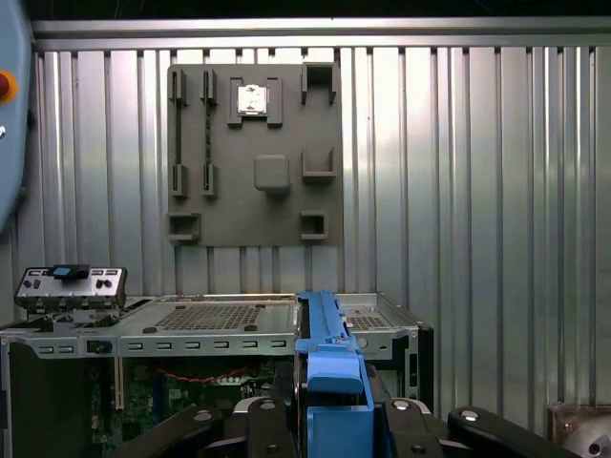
Query: nearer the camera? the blue rail at (329, 363) or point (445, 25)
Options: the blue rail at (329, 363) | point (445, 25)
Result: the blue rail at (329, 363)
Query: What's the additional depth of point (309, 207) compared with point (227, 427)?
Options: 27 inches | 14 inches | 52 inches
Result: 14 inches
Query: Give an estimate of the distance between point (178, 106) and the blue rail at (329, 363).
Options: 16 inches | 8 inches
Result: 16 inches
Query: Guess how far point (84, 432) is from the lens.
Options: 17 inches | 35 inches
Result: 17 inches
Query: If I drew a straight line from point (84, 432) to point (309, 207), how long would it be?
Options: 7 inches | 15 inches
Result: 15 inches
Query: How far from the camera would you say point (178, 106) is?
Options: 17 inches | 10 inches
Result: 17 inches
